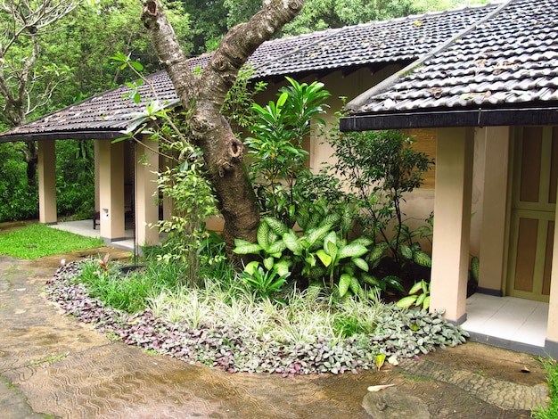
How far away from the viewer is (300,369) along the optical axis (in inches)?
175

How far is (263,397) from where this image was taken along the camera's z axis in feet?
13.0

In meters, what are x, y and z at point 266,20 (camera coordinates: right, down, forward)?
(-0.14, -2.27, 5.69)

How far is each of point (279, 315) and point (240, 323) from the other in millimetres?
486

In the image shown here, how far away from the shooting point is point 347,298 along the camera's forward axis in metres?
5.66

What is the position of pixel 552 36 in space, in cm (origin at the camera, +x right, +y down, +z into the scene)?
(347, -220, 604)

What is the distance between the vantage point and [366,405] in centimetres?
385

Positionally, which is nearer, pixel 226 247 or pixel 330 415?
pixel 330 415

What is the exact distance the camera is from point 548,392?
398 cm

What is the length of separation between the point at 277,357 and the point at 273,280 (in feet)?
5.26

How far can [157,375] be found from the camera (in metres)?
4.33

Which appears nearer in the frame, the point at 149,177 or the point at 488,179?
the point at 488,179

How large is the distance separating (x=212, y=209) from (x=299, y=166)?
1.54 meters

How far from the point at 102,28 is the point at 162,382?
14.6 m

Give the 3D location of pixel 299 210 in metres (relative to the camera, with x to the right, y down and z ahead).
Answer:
(0.29, 0.02, 6.58)

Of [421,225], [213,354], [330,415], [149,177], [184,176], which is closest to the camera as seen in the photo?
[330,415]

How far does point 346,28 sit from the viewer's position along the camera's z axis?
449 inches

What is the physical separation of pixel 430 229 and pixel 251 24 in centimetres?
383

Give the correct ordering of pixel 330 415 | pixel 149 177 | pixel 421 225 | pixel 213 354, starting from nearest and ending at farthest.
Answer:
pixel 330 415 → pixel 213 354 → pixel 421 225 → pixel 149 177

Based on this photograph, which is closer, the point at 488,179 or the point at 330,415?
the point at 330,415

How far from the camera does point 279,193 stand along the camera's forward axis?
673 cm

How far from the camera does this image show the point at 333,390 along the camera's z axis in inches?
162

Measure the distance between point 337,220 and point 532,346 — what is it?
268cm
